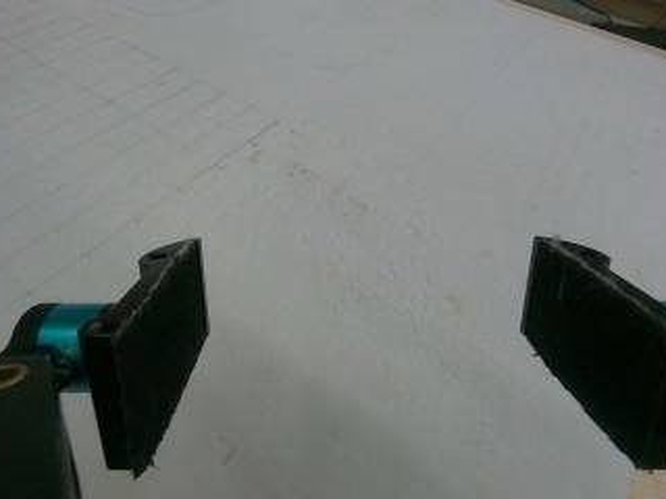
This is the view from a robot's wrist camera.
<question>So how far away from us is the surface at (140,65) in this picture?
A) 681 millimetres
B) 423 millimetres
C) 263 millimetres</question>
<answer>C</answer>
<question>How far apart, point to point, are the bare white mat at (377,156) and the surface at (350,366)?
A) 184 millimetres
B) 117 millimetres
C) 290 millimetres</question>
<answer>B</answer>
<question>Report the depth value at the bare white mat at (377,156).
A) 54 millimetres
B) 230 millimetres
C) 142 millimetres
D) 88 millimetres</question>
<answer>B</answer>
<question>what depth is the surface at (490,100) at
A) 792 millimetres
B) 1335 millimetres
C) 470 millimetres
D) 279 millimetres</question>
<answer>D</answer>
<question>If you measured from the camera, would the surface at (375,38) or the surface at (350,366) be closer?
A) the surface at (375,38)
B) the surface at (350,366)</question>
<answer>B</answer>
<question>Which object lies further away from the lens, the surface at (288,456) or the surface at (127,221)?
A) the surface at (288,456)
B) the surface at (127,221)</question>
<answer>B</answer>
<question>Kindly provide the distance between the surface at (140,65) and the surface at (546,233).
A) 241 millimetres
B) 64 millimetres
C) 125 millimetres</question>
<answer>A</answer>
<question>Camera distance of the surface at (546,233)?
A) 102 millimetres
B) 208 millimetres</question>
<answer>B</answer>
